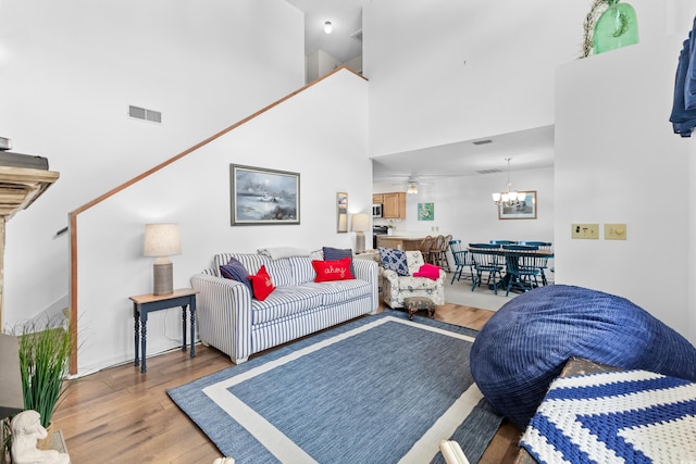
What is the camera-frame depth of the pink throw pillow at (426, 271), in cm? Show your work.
Opposite edges: (414, 272), (439, 277)
Physical size across the view ≈ 37.6 cm
Size in the image = √((439 - 414)² + (277 - 272)²) = 25 px
Focal length ≈ 320 px
Distance = focal length × physical size / size in the image = 320 × 37.6 / 25 = 481.3 cm
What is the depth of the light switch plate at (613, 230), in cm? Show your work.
Opposite edges: (603, 232), (626, 232)
Physical size across the view ≈ 16.7 cm
Size in the image = 626 - 603 = 23 px
Distance = focal length × physical size / size in the image = 320 × 16.7 / 23 = 232.3 cm
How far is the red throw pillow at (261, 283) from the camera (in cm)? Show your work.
Opposite edges: (252, 274), (265, 300)
Physical size across the view ≈ 28.1 cm
Size in the image = √((265 - 252)² + (300 - 274)²) = 29 px
Distance = focal length × physical size / size in the image = 320 × 28.1 / 29 = 310.1 cm
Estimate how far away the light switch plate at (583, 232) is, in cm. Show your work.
Opposite edges: (571, 232), (599, 232)
Physical size across the view ≈ 21.2 cm
Size in the image = 599 - 571 = 28 px
Distance = focal length × physical size / size in the image = 320 × 21.2 / 28 = 242.3 cm
